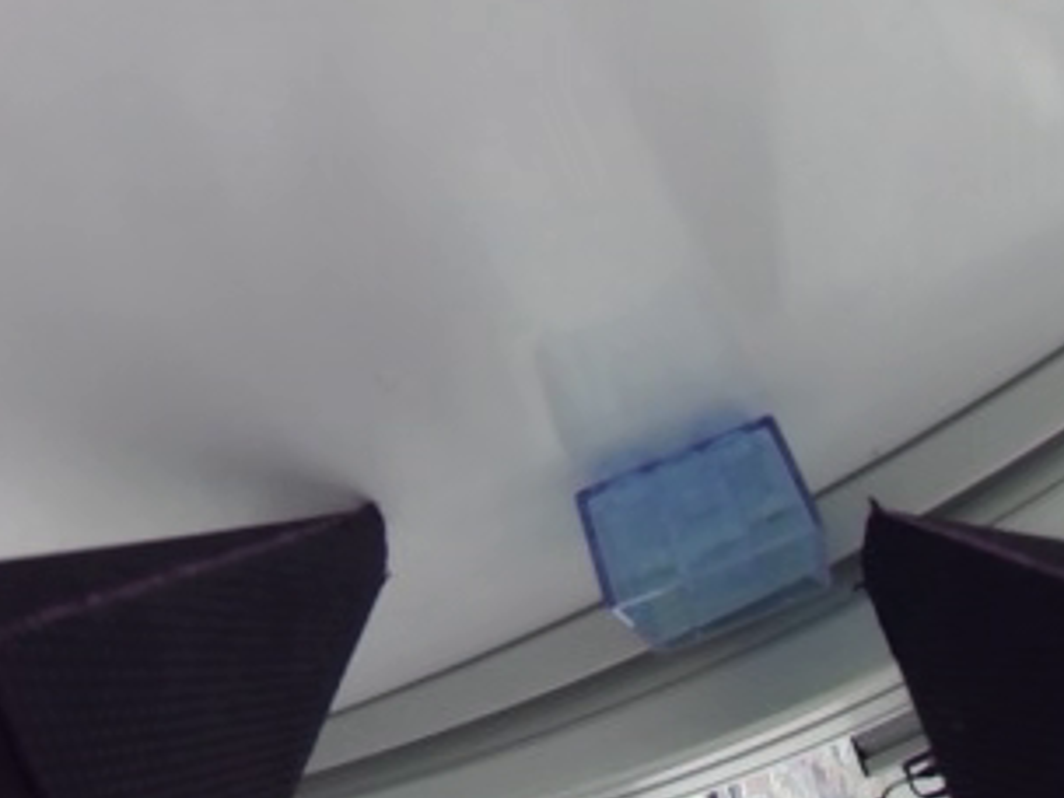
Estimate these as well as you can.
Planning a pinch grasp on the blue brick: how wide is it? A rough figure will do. 3 centimetres
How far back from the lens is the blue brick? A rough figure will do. 11 centimetres
